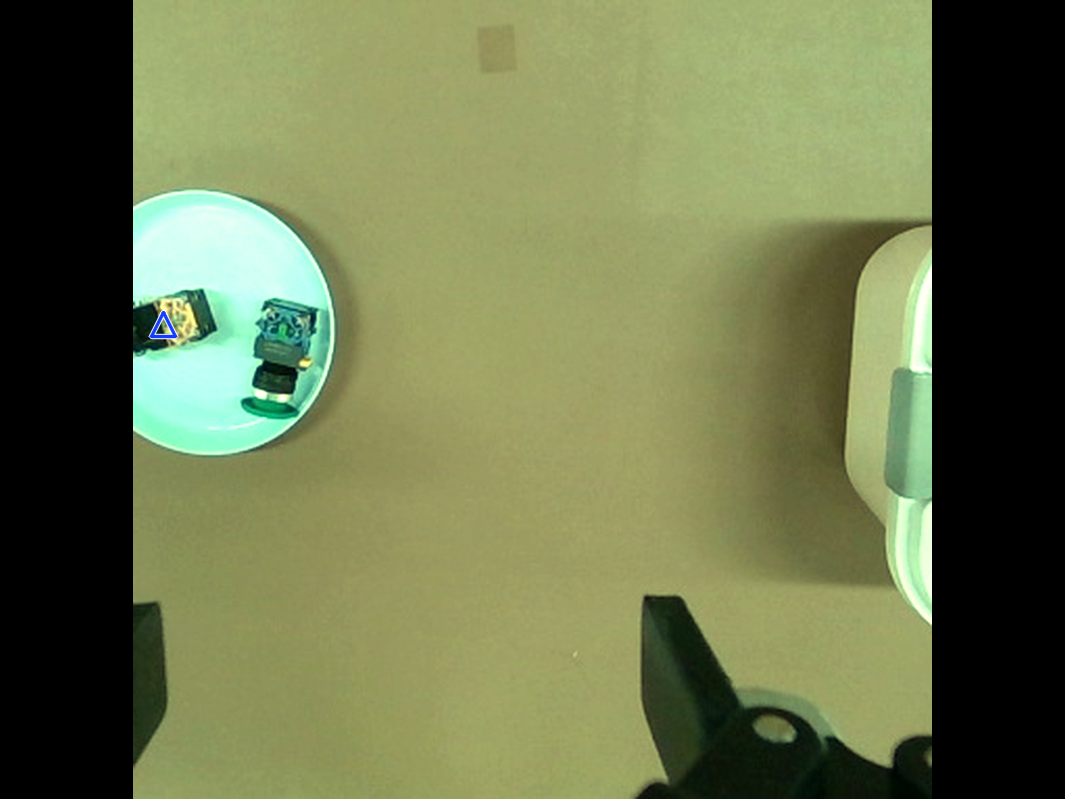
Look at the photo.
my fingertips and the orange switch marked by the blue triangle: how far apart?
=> 427 mm.
